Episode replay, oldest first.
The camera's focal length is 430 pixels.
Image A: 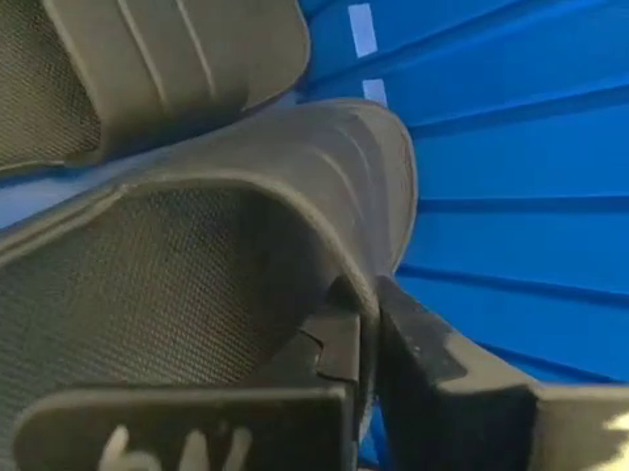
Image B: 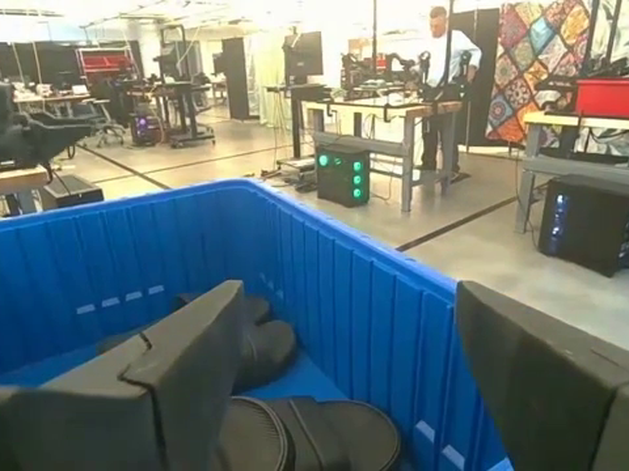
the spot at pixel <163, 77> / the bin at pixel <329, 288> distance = 601 cm
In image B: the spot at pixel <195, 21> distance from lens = 550 cm
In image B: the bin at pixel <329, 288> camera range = 45 cm
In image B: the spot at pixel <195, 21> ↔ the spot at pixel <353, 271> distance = 605 cm
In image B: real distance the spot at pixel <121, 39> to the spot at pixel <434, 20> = 404 cm
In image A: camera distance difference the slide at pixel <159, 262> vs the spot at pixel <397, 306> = 5 cm
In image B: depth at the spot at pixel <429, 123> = 370 cm
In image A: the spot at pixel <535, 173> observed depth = 16 cm
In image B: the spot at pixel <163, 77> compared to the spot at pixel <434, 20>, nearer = the spot at pixel <434, 20>
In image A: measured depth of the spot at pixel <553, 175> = 16 cm
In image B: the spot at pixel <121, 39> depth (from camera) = 554 cm
